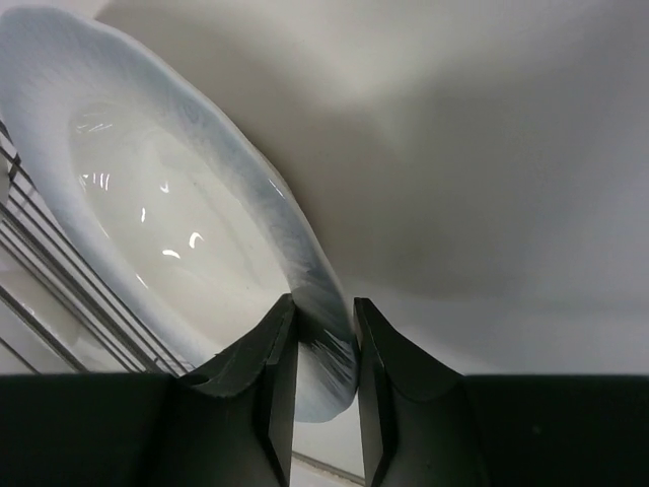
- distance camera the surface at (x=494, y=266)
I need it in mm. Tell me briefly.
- The depth of the surface at (x=494, y=266) is 120 mm.
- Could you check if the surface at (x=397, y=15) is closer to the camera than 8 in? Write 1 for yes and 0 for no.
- 1
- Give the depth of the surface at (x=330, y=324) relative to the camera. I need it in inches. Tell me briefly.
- From the lens, the surface at (x=330, y=324) is about 5.0 in away.
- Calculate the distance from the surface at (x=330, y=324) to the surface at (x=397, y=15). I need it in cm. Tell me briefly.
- The distance separating the surface at (x=330, y=324) and the surface at (x=397, y=15) is roughly 8.7 cm.
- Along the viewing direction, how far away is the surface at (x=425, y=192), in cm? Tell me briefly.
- From the viewpoint of this photo, the surface at (x=425, y=192) is 11.7 cm away.
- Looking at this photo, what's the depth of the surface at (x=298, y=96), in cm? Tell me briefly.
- The surface at (x=298, y=96) sits 11.9 cm from the camera.
